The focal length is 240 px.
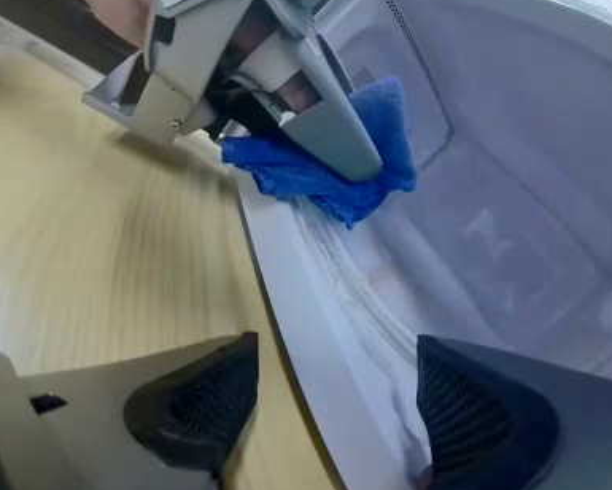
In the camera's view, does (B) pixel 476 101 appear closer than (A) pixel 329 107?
No

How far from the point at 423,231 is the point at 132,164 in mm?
364

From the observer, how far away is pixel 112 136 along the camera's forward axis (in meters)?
0.14

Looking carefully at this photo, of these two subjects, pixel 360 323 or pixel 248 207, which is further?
pixel 248 207

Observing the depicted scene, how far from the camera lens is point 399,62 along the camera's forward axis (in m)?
0.20

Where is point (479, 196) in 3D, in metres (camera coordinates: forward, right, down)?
(0.285, 0.245, -0.064)

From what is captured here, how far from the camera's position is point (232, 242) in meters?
0.17

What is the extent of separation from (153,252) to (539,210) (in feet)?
1.28

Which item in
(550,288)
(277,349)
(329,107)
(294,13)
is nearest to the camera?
(294,13)

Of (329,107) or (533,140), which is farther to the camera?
(533,140)

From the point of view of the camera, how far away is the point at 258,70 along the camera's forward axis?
4.04 inches

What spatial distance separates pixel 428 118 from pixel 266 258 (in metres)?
0.29

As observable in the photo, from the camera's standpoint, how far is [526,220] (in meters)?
0.23

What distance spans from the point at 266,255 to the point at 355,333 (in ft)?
0.23

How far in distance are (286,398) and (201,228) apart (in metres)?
0.12

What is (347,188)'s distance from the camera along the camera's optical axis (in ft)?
0.52

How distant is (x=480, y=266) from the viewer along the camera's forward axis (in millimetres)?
276

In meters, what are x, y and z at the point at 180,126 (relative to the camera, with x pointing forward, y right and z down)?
(0.128, -0.078, -0.070)

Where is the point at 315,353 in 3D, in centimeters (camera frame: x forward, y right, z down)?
(10.9, 0.4, 5.1)

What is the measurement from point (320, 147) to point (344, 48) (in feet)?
0.42

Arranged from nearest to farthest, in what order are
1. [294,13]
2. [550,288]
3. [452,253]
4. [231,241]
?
[294,13] → [231,241] → [550,288] → [452,253]

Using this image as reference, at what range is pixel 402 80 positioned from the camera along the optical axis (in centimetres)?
21.8

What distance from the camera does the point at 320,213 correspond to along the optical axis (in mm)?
170
